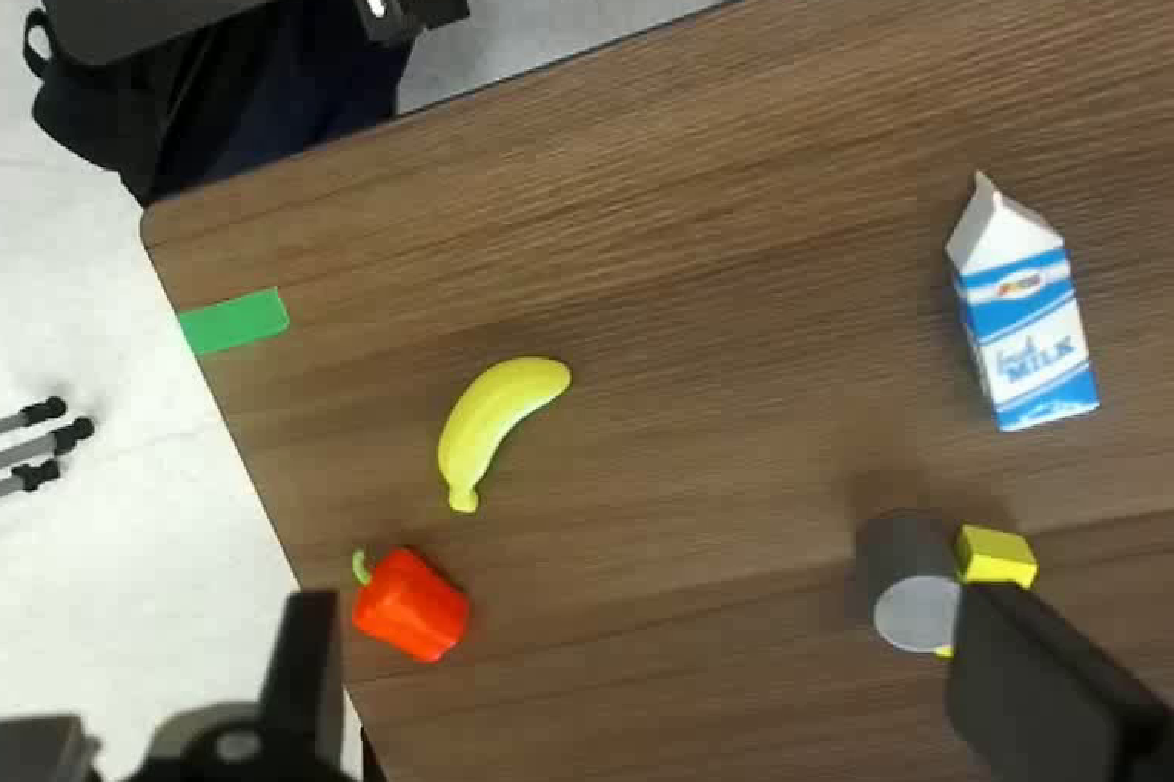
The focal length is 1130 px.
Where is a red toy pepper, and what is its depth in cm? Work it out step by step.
Location: (412, 612)
Opposite edges: (359, 578), (464, 629)
Apparent size = √((464 - 359)² + (629 - 578)²) = 117 px
True size ≈ 6.5 cm
Depth = focal length × true size / apparent size = 1130 × 6.5 / 117 = 62.8 cm
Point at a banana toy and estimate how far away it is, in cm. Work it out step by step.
Location: (521, 381)
Opposite edges: (447, 481), (539, 358)
Apparent size = √((539 - 447)² + (481 - 358)²) = 154 px
True size ≈ 7.8 cm
Depth = focal length × true size / apparent size = 1130 × 7.8 / 154 = 57.2 cm
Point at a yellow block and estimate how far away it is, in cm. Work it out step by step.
Location: (993, 555)
Opposite edges: (958, 553), (1036, 561)
Apparent size = √((1036 - 958)² + (561 - 553)²) = 78 px
True size ≈ 3.6 cm
Depth = focal length × true size / apparent size = 1130 × 3.6 / 78 = 52.2 cm
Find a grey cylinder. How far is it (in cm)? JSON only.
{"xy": [912, 578], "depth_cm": 52.0}
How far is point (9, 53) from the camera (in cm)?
128.9
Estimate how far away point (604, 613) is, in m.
0.638
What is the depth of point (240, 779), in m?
0.109
